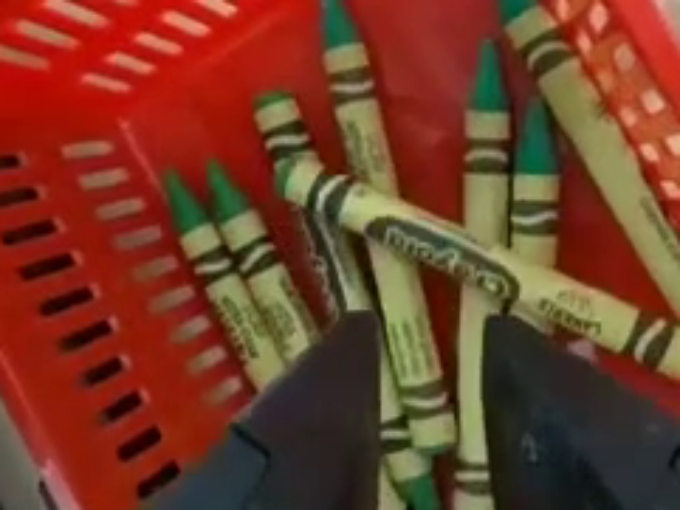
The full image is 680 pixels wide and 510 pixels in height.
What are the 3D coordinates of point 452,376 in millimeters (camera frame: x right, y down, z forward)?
(22, 23, 180)

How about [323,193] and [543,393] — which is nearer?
[543,393]

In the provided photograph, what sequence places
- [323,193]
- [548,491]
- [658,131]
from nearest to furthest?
[548,491]
[658,131]
[323,193]

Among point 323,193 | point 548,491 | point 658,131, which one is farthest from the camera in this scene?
point 323,193

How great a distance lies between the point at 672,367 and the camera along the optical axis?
0.160m

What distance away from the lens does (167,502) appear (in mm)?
64

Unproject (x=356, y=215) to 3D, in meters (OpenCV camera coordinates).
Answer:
(0.003, -0.007, 0.170)

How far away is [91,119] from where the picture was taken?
188 mm

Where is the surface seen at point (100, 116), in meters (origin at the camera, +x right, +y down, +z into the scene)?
(-0.050, -0.029, 0.190)

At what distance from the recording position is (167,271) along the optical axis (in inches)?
7.42

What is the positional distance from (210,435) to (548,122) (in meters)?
0.087

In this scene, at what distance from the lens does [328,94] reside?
182 mm

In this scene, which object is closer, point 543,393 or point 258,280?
point 543,393

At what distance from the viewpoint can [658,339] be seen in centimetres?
16.0

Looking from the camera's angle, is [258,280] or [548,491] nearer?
[548,491]

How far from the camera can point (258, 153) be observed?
189 millimetres

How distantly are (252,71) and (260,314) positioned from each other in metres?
0.050

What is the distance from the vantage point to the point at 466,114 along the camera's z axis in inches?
6.68

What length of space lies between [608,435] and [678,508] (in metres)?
0.012

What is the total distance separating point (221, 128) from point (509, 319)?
10.2 cm

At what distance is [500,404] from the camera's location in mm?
93

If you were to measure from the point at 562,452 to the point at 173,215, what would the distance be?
12.9cm

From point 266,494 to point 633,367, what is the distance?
12.3 cm
